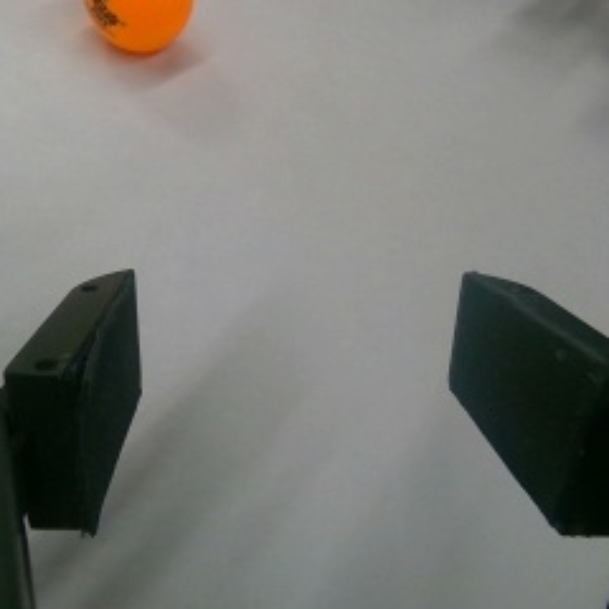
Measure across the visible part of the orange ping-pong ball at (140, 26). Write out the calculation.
Real size ≈ 3.1 cm
Endpoints: (95, 26), (183, 26)
Size in the image = 183 - 95 = 88 px
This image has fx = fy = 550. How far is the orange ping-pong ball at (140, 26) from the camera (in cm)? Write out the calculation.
Distance from the camera = focal length * real size / size in the image = 550 * 3.1 / 88 = 19.4 cm
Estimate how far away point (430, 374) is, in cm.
16.3
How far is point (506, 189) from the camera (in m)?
0.219
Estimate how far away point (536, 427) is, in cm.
8.0
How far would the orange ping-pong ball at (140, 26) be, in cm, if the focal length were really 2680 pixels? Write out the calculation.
Distance from the camera = focal length * real size / size in the image = 2680 * 3.1 / 88 = 94.4 cm
